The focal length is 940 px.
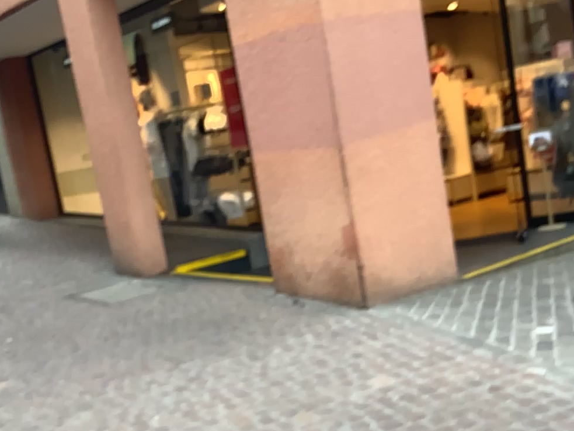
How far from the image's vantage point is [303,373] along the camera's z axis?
15.9 feet

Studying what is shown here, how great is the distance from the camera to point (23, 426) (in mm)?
4685

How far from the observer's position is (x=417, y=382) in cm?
441

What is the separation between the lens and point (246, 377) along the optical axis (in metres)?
4.91

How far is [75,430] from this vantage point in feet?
14.7
